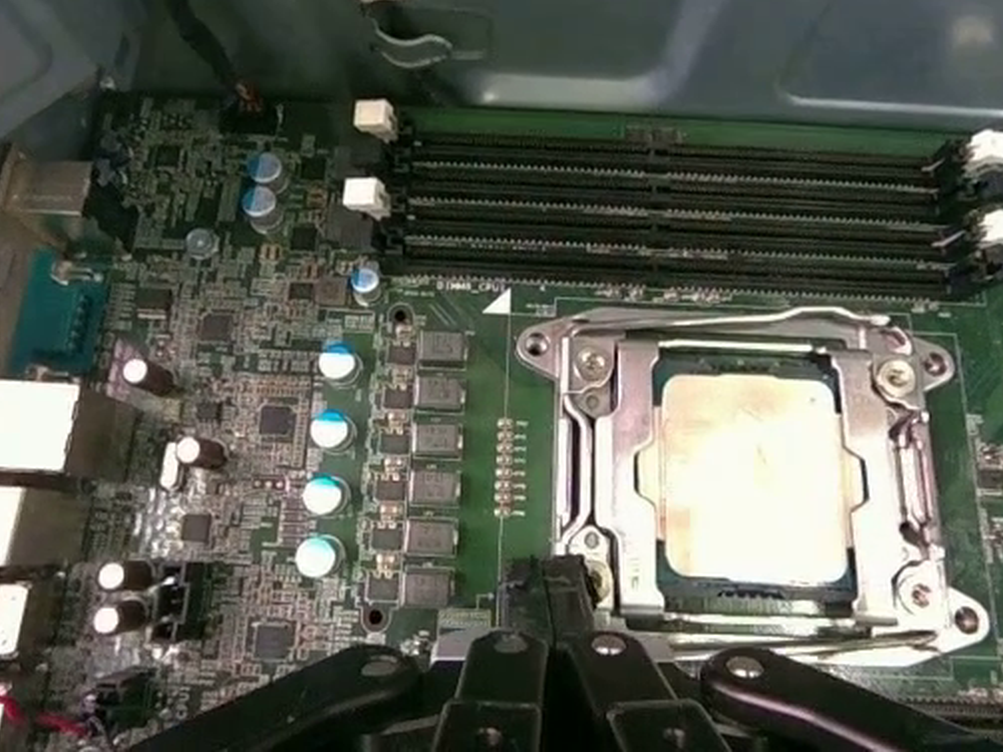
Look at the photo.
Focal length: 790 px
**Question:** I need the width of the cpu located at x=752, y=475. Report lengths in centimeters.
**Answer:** That'd be about 4.4 centimeters.

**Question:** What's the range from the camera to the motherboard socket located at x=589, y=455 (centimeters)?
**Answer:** It's roughly 17.3 centimeters from the lens.

